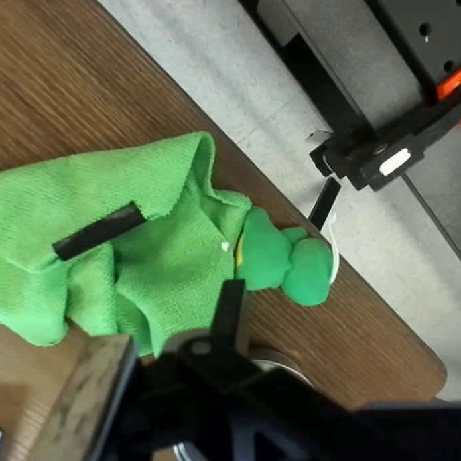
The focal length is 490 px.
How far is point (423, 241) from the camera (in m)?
1.196
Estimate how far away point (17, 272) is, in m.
0.284
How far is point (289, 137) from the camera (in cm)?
111.0
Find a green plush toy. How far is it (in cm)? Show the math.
Position in the image: (285, 260)
Endpoints: (237, 243), (332, 275)
Size in the image = sqrt((332 - 237)^2 + (275 - 243)^2) = 100 px
Real size: about 6.5 cm
Distance = focal length * real size / size in the image = 490 * 6.5 / 100 = 31.9 cm
